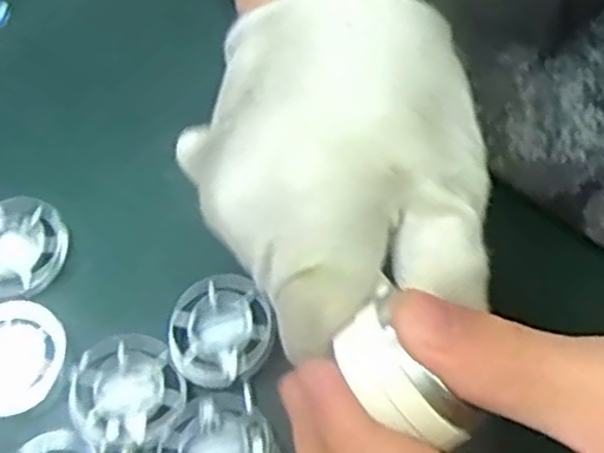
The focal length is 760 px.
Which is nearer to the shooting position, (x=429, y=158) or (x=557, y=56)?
(x=429, y=158)

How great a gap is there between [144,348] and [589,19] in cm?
18.7

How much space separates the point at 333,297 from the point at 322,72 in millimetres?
60

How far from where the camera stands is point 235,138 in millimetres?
207

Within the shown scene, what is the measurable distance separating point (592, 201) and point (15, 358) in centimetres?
21.7

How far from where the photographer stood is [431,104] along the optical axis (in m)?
0.200

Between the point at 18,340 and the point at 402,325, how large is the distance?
17.6cm

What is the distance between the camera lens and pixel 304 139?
0.195 meters

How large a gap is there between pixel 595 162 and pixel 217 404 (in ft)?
0.516

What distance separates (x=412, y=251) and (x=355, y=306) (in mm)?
21

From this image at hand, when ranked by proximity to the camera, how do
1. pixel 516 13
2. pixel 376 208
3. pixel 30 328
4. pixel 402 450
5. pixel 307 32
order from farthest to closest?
pixel 30 328, pixel 516 13, pixel 307 32, pixel 376 208, pixel 402 450

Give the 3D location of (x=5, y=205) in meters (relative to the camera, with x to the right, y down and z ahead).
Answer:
(-0.120, -0.008, 0.310)

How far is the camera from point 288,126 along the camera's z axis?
0.649 feet

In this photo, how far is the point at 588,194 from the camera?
0.271 meters

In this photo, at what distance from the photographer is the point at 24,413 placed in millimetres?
271

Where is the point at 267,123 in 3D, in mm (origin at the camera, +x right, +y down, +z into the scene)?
(-9, -27, 201)

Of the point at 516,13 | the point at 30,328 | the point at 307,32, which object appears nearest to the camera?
the point at 307,32

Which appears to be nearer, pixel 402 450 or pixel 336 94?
pixel 402 450

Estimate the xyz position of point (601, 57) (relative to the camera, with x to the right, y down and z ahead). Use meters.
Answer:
(0.095, -0.054, 0.240)

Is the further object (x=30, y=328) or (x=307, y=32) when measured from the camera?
(x=30, y=328)

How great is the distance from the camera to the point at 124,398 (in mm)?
268

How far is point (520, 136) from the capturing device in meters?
0.283

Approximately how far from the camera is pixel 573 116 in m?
0.261
